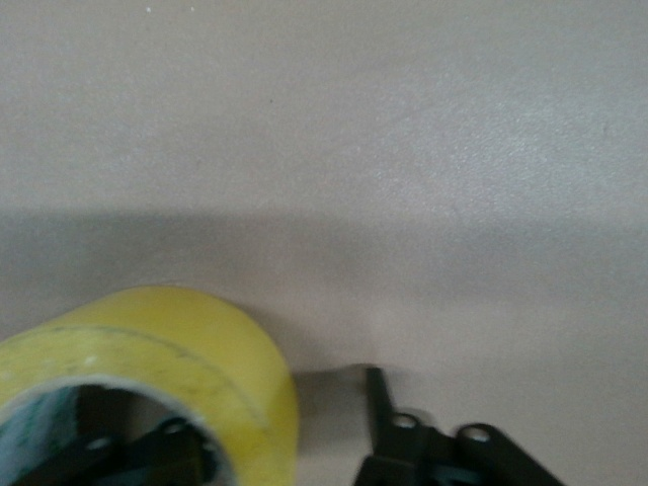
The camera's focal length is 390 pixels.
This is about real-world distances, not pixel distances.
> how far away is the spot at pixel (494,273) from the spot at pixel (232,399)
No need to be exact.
11 cm.
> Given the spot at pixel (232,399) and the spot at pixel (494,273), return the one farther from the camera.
The spot at pixel (494,273).
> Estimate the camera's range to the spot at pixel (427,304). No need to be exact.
16 cm.
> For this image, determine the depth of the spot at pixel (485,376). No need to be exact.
16 cm.
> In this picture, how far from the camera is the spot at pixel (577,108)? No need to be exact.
15 cm.
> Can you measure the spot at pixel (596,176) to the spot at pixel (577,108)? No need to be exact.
3 cm.
